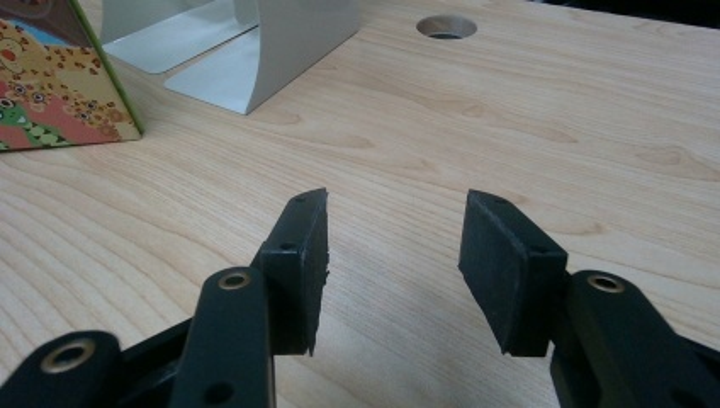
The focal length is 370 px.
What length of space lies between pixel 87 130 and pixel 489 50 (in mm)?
276

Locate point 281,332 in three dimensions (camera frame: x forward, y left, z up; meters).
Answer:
(0.076, 0.016, -0.026)

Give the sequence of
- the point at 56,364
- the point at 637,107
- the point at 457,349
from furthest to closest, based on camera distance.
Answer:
the point at 637,107
the point at 457,349
the point at 56,364

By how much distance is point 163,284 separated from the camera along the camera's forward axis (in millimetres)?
153

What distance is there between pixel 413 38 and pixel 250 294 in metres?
0.283

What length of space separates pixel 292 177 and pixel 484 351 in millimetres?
120

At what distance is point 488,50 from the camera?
0.912 feet

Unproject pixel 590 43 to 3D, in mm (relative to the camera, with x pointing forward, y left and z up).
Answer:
(277, -175, 121)

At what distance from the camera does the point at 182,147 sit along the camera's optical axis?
0.215m

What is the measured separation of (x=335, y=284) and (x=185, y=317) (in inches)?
2.32

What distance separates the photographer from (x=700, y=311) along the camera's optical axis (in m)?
0.135

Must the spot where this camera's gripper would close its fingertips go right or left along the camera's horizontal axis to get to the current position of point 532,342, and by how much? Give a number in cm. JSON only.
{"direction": "right", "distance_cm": 2.7}

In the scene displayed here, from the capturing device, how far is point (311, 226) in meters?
0.082

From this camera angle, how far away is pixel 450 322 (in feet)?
0.448

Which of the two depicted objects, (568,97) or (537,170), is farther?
(568,97)

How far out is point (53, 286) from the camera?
15.5cm

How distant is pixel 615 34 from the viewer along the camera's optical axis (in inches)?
11.23

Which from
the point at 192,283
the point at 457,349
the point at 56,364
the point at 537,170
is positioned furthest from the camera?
the point at 537,170

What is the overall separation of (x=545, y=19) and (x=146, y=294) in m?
0.350

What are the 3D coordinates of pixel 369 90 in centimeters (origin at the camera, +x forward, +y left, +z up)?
(24.7, -0.7, 7.5)

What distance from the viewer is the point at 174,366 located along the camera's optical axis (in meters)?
0.064

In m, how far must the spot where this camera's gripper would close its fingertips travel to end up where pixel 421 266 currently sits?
0.048

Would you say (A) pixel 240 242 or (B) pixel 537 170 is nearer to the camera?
(A) pixel 240 242

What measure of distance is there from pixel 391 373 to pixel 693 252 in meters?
0.135

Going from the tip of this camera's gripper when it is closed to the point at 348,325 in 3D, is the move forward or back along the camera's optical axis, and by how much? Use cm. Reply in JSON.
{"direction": "forward", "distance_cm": 2.5}

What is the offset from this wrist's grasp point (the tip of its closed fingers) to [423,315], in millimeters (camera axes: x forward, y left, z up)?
(26, -15, -35)

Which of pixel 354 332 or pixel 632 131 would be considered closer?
pixel 354 332
